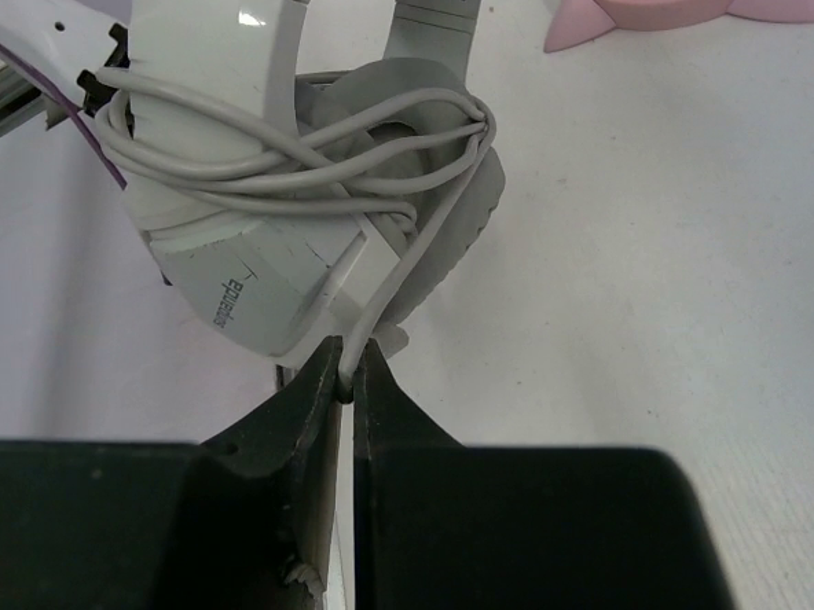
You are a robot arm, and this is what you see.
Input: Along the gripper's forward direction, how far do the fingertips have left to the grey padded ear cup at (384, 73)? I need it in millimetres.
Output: Looks like 133mm.
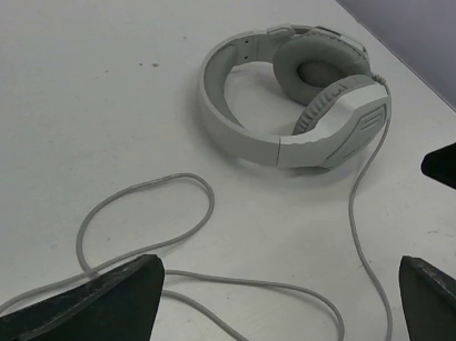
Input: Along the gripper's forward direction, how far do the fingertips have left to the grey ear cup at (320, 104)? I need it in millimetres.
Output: Looks like 280mm.
